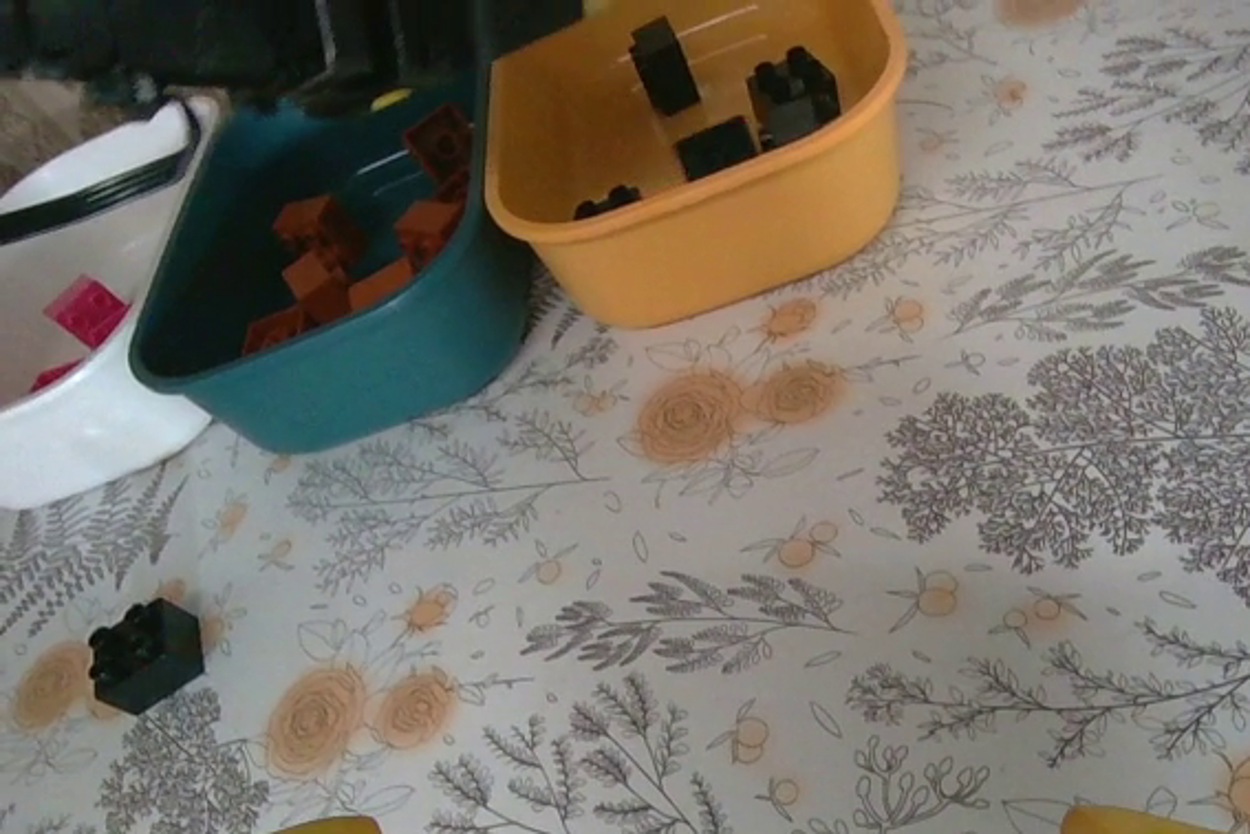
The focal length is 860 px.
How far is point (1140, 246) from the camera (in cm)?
30.0
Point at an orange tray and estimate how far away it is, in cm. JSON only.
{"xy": [576, 126], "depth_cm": 44.9}
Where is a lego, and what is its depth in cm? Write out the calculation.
Position in the image: (148, 656)
Endpoints: (123, 621), (169, 694)
Span in pixels = √((169 − 123)² + (694 − 621)²) = 86 px
Physical span ≈ 3.4 cm
Distance from the camera = focal length × physical span / span in pixels = 860 × 3.4 / 86 = 34.0 cm
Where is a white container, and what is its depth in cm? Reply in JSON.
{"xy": [91, 429], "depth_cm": 38.2}
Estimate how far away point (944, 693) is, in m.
0.238
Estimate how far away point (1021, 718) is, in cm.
22.8
